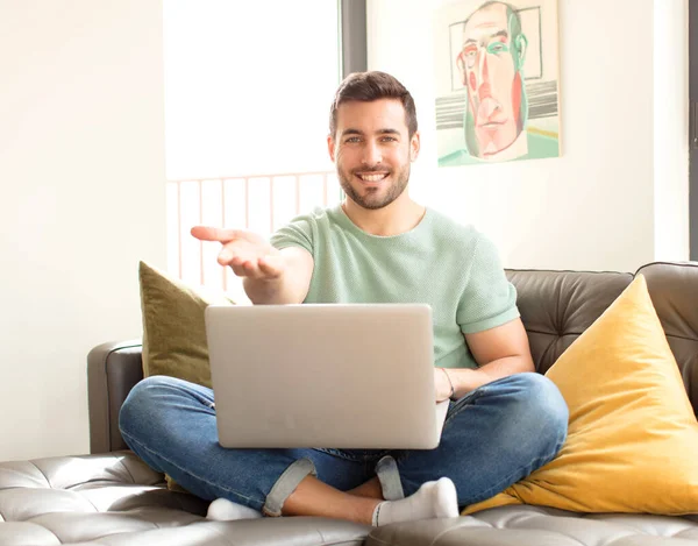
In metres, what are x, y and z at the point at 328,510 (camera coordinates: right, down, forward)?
(-0.04, 0.43, 1.72)

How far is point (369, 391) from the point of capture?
61.1 inches

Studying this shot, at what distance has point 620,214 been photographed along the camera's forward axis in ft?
9.26

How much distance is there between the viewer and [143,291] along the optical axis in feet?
7.16

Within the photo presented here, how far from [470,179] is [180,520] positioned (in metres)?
1.88

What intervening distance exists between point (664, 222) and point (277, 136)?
8.56 ft

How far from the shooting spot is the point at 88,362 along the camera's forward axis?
7.32 ft

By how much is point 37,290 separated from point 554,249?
1.59 m

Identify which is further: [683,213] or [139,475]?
[683,213]

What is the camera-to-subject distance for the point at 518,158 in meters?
3.10

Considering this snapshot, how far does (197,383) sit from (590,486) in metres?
0.88

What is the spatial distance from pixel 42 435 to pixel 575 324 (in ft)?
5.37

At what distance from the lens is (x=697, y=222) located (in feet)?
9.25

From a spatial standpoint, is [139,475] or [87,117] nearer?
[139,475]

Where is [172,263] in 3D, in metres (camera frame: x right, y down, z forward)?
(-0.98, -0.05, 5.25)

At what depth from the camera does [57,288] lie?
2857 mm

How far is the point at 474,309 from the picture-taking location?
207cm

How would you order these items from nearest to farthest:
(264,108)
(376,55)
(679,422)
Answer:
1. (679,422)
2. (376,55)
3. (264,108)

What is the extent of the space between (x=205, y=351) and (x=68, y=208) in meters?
0.97

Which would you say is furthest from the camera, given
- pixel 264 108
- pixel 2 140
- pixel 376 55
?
pixel 264 108

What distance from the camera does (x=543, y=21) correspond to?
9.81ft

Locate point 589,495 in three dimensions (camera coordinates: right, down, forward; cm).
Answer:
(43, 40, 171)

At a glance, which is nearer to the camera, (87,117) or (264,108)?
(87,117)
